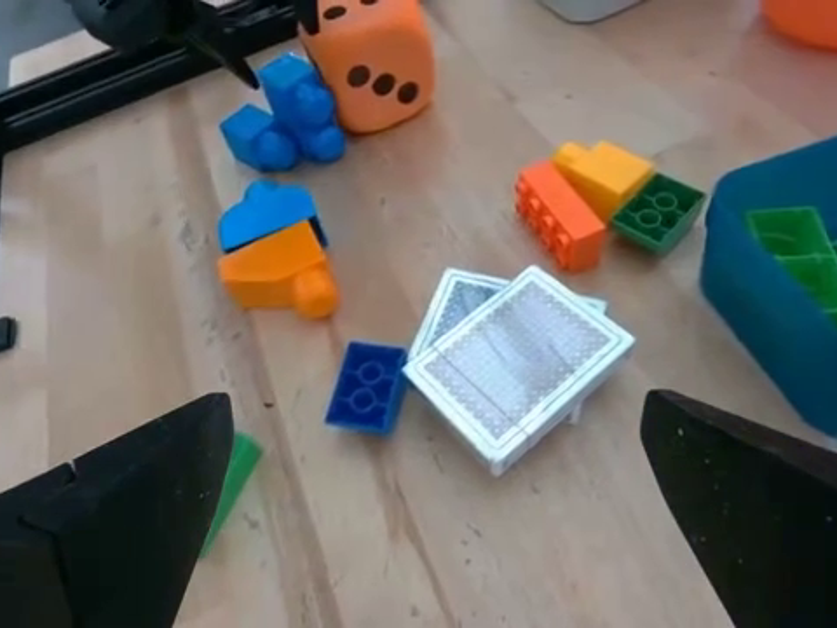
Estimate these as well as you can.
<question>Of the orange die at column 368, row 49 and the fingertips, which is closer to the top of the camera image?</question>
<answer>the orange die at column 368, row 49</answer>
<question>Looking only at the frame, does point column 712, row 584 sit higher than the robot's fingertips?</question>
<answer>no</answer>
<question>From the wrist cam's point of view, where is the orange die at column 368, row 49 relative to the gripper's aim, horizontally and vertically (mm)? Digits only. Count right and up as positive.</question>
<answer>(-19, 92)</answer>
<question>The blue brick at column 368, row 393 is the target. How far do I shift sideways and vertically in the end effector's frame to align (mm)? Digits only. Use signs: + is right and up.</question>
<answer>(-17, -83)</answer>
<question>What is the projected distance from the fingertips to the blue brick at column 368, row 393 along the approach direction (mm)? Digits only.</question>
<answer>163</answer>
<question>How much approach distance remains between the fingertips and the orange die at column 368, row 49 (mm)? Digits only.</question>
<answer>327</answer>
